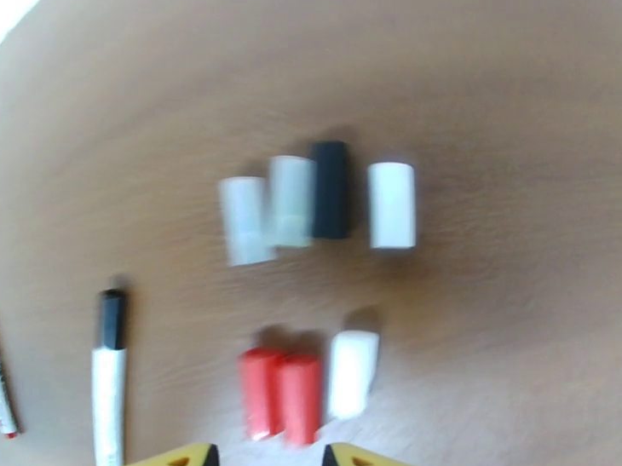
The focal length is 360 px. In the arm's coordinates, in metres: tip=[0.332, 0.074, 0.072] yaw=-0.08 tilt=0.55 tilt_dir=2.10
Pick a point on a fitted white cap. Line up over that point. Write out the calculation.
Fitted white cap: at (353, 347)
Spot straight below the gripper: (328, 389)
Gap right in the picture ≈ 0.010 m
Gap up in the picture ≈ 0.019 m
Picture right, in the arm's axes = (cos(yaw), sin(yaw)) = (cos(-0.08), sin(-0.08)) = (0.997, -0.080)
Picture up, in the arm's axes = (-sin(yaw), cos(yaw)) = (0.080, 0.997)
Move = gap right * picture right + gap up * picture up = 0.010 * (0.997, -0.080) + 0.019 * (0.080, 0.997) = (0.011, 0.018) m
Target = tip + move = (0.332, 0.074) + (0.011, 0.018) = (0.343, 0.092) m
Distance to move = sqrt(0.011^2 + 0.018^2) = 0.021 m
Lined up to begin with (within 0.02 m)? 0.021 >= 0.02, so no
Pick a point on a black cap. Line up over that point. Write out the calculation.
Black cap: at (329, 154)
Spot straight below the gripper: (328, 389)
Gap right in the picture ≈ 0.001 m
Gap up in the picture ≈ 0.092 m
Picture right, in the arm's axes = (cos(yaw), sin(yaw)) = (cos(-0.08), sin(-0.08)) = (0.997, -0.080)
Picture up, in the arm's axes = (-sin(yaw), cos(yaw)) = (0.080, 0.997)
Move = gap right * picture right + gap up * picture up = 0.001 * (0.997, -0.080) + 0.092 * (0.080, 0.997) = (0.008, 0.092) m
Target = tip + move = (0.332, 0.074) + (0.008, 0.092) = (0.340, 0.166) m
Distance to move = sqrt(0.008^2 + 0.092^2) = 0.092 m
Lined up to begin with (within 0.02 m)? 0.092 >= 0.02, so no
